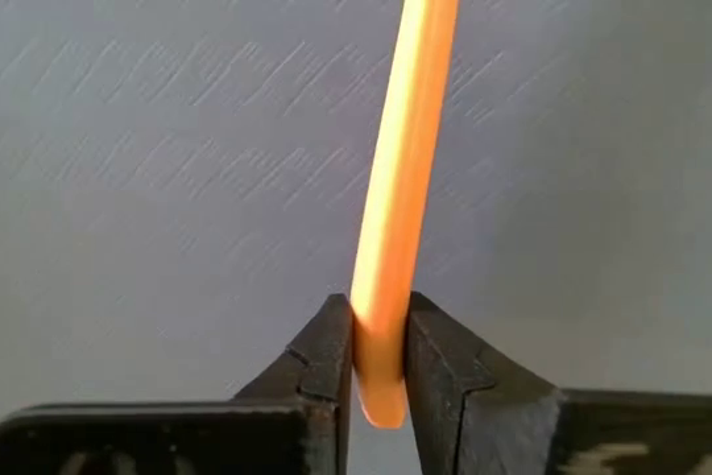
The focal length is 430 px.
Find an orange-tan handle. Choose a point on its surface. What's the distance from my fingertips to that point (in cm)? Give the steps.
Where the fingertips would meet: at (375, 311), depth ≈ 10.9 cm
Orange-tan handle: at (388, 243), depth ≈ 8.9 cm
Forward = object depth - fingertip depth = 8.9 - 10.9 = -2.0 cm
Right of the fingertips ≈ 0.1 cm
Down from the fingertips ≈ -1.7 cm
Total distance = √(forward² + right² + down²) = √((-2.0)² + 0.1² + (-1.7)²) = 2.6 cm
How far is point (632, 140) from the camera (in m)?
0.100
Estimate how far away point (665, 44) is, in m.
0.092
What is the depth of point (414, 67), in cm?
8.7
